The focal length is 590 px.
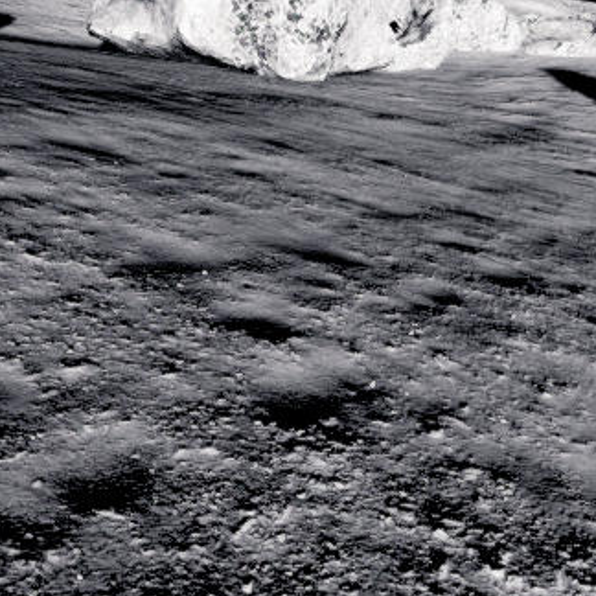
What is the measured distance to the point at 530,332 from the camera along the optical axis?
575cm

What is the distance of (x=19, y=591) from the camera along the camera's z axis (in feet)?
7.41

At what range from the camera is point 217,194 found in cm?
762

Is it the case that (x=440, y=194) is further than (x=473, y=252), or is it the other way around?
(x=440, y=194)

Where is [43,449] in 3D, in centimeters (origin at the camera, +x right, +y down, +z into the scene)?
(-129, 77, 294)

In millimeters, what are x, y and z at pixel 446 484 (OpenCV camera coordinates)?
(845, 1066, 3427)

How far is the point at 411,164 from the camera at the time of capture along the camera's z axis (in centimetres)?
1241

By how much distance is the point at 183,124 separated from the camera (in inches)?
450

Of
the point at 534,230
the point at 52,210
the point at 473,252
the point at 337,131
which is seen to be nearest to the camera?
the point at 52,210

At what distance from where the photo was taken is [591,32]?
38.9 m

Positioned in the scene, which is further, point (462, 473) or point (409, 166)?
point (409, 166)

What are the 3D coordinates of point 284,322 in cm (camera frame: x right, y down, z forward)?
(-12, 19, 479)

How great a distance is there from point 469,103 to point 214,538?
24551 millimetres

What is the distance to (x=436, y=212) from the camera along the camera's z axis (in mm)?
9247

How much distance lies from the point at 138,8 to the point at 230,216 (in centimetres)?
2311

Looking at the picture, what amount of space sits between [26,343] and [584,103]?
95.9ft

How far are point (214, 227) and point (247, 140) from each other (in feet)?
17.3

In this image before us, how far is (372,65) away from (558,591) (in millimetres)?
29077

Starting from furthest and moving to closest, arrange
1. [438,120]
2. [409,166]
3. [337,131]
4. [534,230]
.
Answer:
[438,120] > [337,131] > [409,166] > [534,230]

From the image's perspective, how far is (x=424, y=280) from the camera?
21.0ft

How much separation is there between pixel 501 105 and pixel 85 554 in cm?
2599

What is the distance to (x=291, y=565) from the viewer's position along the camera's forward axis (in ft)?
8.75
